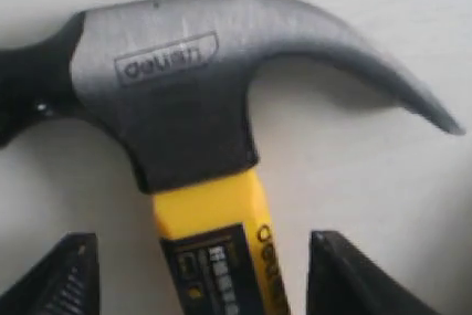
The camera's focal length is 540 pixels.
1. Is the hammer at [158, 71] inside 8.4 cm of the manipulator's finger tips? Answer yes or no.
yes
